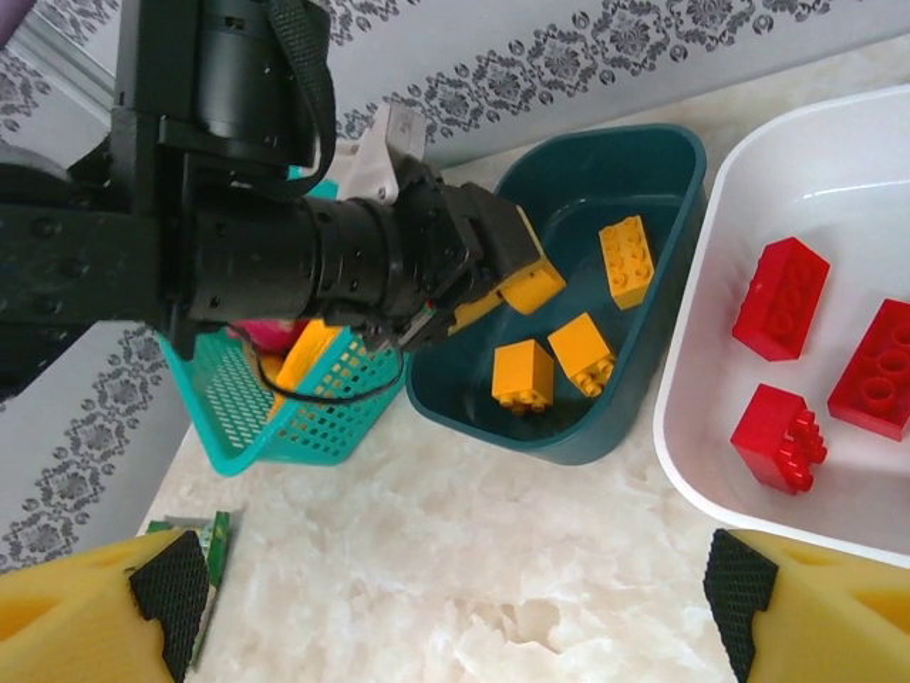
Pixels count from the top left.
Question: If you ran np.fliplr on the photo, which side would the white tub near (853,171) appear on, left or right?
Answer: left

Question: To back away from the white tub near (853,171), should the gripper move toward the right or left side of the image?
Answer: left

